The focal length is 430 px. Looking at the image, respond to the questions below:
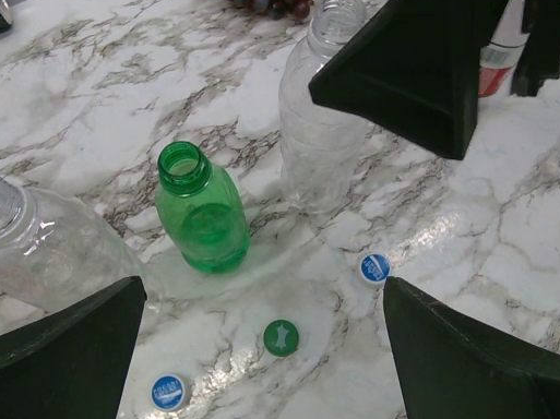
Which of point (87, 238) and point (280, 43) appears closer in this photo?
point (87, 238)

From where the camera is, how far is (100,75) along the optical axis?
47.5cm

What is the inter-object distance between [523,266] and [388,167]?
15.3 cm

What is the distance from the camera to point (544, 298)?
370 millimetres

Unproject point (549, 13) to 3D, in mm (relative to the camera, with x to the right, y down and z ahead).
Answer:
(86, -63, 139)

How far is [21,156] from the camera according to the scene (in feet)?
1.426

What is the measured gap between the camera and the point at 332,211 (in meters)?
0.406

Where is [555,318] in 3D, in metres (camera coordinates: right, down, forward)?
(0.239, 0.094, 0.363)

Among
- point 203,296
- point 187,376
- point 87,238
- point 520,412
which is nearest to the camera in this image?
point 520,412

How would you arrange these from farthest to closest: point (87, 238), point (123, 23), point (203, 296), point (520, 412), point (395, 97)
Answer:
point (123, 23) → point (203, 296) → point (87, 238) → point (395, 97) → point (520, 412)

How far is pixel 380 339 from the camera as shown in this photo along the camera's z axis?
1.172ft

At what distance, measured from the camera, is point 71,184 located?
0.421m

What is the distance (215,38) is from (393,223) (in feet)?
0.948

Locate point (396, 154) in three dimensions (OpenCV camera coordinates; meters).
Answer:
(0.117, -0.055, 0.431)

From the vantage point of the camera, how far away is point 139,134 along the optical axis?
443 millimetres

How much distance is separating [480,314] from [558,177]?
167 millimetres

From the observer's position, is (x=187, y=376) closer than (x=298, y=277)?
Yes

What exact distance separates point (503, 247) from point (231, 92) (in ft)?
1.023

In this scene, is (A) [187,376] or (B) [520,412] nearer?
(B) [520,412]

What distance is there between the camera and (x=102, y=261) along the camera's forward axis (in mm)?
244

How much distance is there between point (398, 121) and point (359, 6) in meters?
0.086

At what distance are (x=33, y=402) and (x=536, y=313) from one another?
39.7cm

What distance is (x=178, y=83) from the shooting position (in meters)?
0.470
